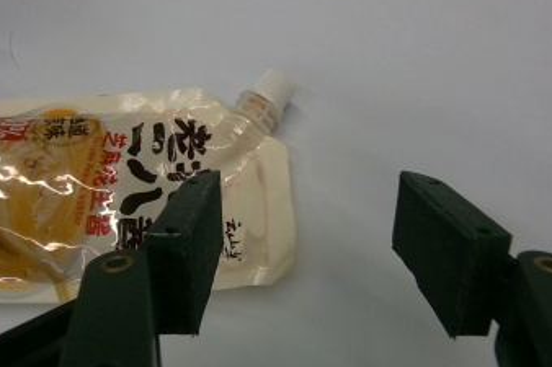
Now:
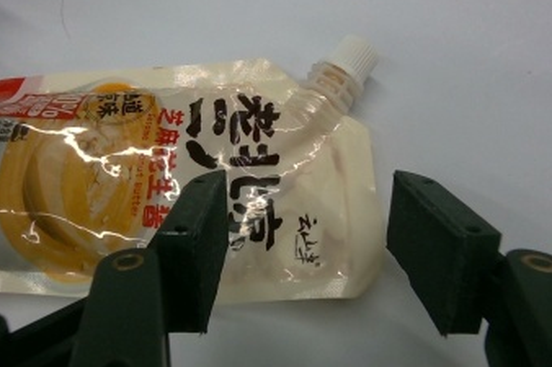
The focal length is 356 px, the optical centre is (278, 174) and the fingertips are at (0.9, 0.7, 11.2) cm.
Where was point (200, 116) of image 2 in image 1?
[140, 138]
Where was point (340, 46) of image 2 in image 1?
[263, 78]
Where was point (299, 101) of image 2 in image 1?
[228, 124]
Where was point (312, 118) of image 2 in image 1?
[239, 138]
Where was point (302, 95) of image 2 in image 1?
[231, 119]
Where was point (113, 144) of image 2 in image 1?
[59, 162]
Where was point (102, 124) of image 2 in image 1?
[49, 145]
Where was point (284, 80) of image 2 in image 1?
[216, 106]
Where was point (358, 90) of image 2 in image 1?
[278, 114]
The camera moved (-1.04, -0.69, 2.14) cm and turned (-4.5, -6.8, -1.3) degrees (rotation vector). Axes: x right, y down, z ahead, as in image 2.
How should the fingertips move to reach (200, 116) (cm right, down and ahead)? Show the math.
Match in image 1: (140, 138)
Lens distortion: small
Corrected for the turn = (140, 138) rotated by (4.5, 6.8, 1.3) degrees = (187, 109)
Shift in x = 187 - 200 = -13 px
Pixels from centre = 187 - 278 = -91 px
Depth = (focal length · move right - pixels from centre · move ahead) / shift = (356 · (-1.04) - (-91) · 2.14) / (-13) = (-370.24 - (-194.74)) / (-13) = -175.5 / (-13) = 13.5 cm
Right of the camera = (x - centre x) · depth / focal length = (200 - 278) · 13.5 / 356 = -3.0 cm
Down from the camera = (y - centre y) · depth / focal length = (116 - 174) · 13.5 / 356 = -2.2 cm
From the fingertips = (right, down, depth) - fingertips = (-3.0, -2.2, 13.5) - (0.9, 0.7, 11.2) = (-3.9, -2.9, 2.3) cm
Between the fingers? no
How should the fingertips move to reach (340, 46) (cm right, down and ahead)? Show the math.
Match in image 1: (263, 78)
Lens distortion: small
Corrected for the turn = (263, 78) rotated by (4.5, 6.8, 1.3) degrees = (308, 47)
Shift in x = 308 - 340 = -32 px
Pixels from centre = 308 - 278 = 30 px
Depth = (focal length · move right - pixels from centre · move ahead) / shift = (356 · (-1.04) - 30 · 2.14) / (-32) = (-370.24 - 64.2) / (-32) = -434.44 / (-32) = 13.6 cm
Right of the camera = (x - centre x) · depth / focal length = (340 - 278) · 13.6 / 356 = 2.4 cm
Down from the camera = (y - centre y) · depth / focal length = (46 - 174) · 13.6 / 356 = -4.9 cm
From the fingertips = (right, down, depth) - fingertips = (2.4, -4.9, 13.6) - (0.9, 0.7, 11.2) = (1.5, -5.6, 2.4) cm
Between the fingers? no
